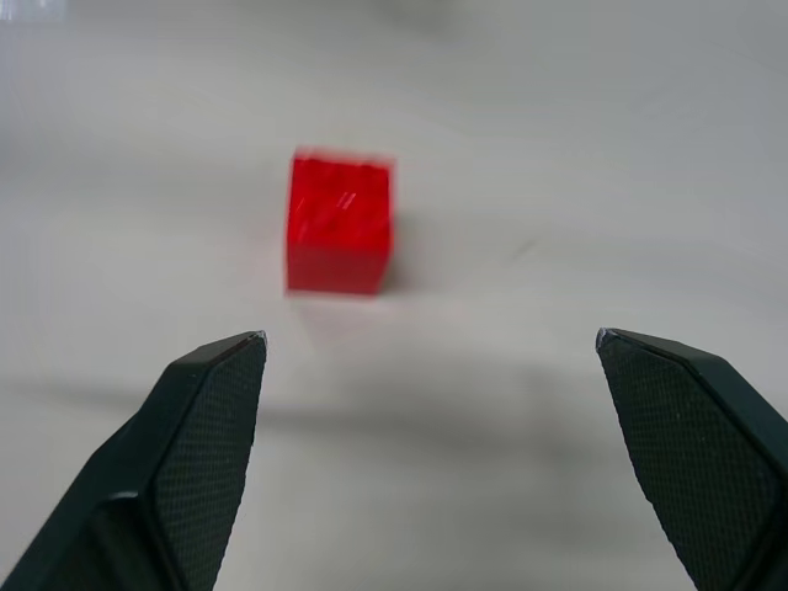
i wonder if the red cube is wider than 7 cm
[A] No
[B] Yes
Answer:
[A] No
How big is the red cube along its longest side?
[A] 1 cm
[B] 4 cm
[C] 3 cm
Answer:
[B] 4 cm
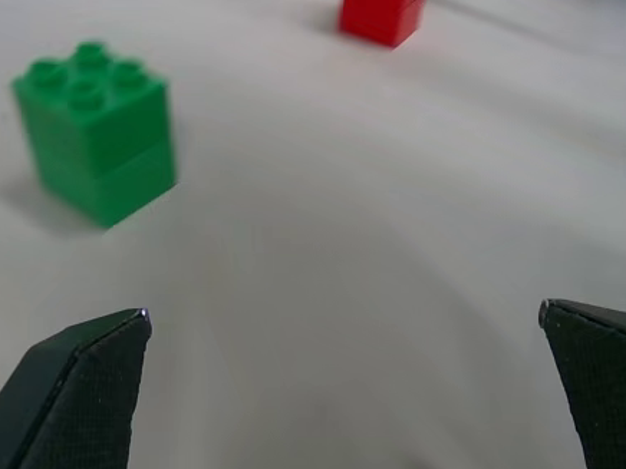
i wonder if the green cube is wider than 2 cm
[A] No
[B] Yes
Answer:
[B] Yes
